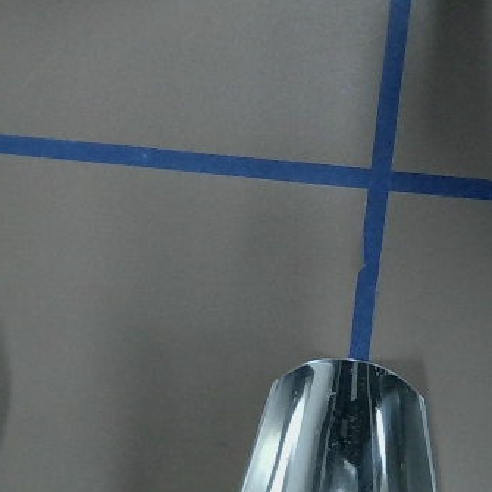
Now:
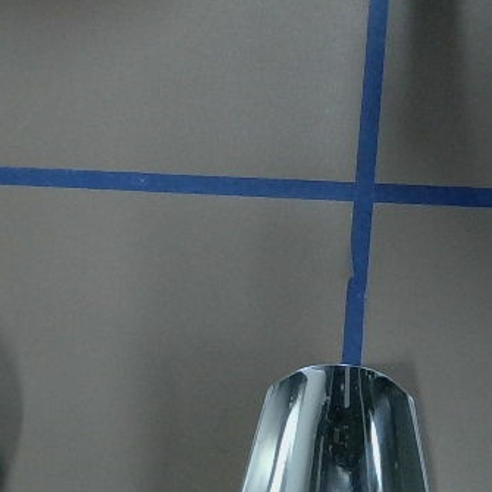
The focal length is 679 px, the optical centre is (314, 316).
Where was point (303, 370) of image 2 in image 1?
[310, 363]
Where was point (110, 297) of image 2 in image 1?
[107, 278]
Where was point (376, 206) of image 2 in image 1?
[392, 195]
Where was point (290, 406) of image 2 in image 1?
[294, 400]
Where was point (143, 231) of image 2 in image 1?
[144, 210]
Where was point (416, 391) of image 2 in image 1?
[426, 390]
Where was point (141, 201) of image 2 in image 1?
[143, 178]
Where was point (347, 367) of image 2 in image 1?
[355, 362]
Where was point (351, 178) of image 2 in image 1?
[367, 164]
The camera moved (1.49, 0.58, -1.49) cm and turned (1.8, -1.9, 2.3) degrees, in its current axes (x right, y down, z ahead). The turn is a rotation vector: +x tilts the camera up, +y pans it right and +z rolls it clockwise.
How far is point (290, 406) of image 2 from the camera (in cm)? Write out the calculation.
Match in image 1: (294, 400)
Lens distortion: small
Corrected for the turn = (294, 400) rotated by (-1.8, 1.9, -2.3) degrees = (320, 422)
Shift in x = 320 - 290 = 30 px
Pixels from centre = 320 - 314 = 6 px
Depth = (focal length * move right - pixels from centre * move ahead) / shift = (679 * 1.49 - 6 * (-1.49)) / 30 = (1011.71 - (-8.94)) / 30 = 1020.65 / 30 = 34.0 cm
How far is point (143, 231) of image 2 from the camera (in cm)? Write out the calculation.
Match in image 1: (144, 210)
Lens distortion: small
Corrected for the turn = (144, 210) rotated by (-1.8, 1.9, -2.3) degrees = (165, 239)
Shift in x = 165 - 143 = 22 px
Pixels from centre = 165 - 314 = -149 px
Depth = (focal length * move right - pixels from centre * move ahead) / shift = (679 * 1.49 - (-149) * (-1.49)) / 22 = (1011.71 - 222.01) / 22 = 789.7 / 22 = 35.9 cm
